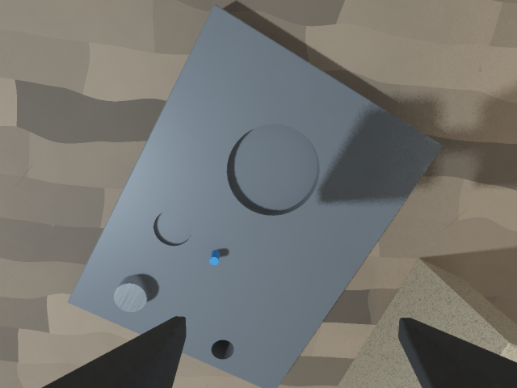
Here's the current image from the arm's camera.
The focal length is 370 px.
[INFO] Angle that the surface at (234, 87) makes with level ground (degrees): 0
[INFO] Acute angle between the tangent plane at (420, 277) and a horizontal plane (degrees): 90
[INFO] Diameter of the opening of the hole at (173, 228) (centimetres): 2.2
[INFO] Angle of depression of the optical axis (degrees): 75
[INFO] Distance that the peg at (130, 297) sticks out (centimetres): 1.0
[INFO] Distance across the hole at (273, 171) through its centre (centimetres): 5.1
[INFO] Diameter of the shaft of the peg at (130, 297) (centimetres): 1.8
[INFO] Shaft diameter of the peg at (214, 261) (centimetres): 0.5
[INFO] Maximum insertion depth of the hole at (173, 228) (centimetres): 0.3
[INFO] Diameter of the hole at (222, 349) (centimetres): 1.4
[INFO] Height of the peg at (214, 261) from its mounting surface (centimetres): 1.0
